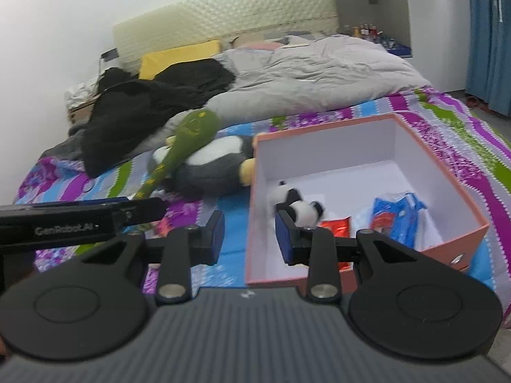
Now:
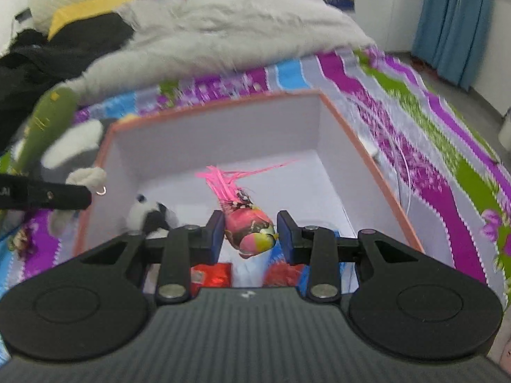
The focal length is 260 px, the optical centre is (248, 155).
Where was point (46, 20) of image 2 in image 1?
[133, 61]
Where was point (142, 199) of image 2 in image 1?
[282, 183]
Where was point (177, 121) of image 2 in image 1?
[303, 135]
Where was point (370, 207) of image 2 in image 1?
[431, 179]
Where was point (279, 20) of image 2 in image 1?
[353, 69]
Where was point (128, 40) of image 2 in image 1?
[231, 83]
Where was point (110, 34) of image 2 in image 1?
[212, 77]
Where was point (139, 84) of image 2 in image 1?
[254, 116]
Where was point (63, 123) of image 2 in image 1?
[210, 133]
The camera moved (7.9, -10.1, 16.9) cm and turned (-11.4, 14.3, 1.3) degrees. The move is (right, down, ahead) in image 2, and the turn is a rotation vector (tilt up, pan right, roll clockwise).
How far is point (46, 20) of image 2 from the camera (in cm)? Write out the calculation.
Match in image 1: (133, 61)
Lens distortion: too large to triangulate
Estimated depth ≈ 127.7 cm
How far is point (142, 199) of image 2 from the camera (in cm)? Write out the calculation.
Match in image 1: (282, 183)
Lens distortion: too large to triangulate
Estimated depth ≈ 31.1 cm
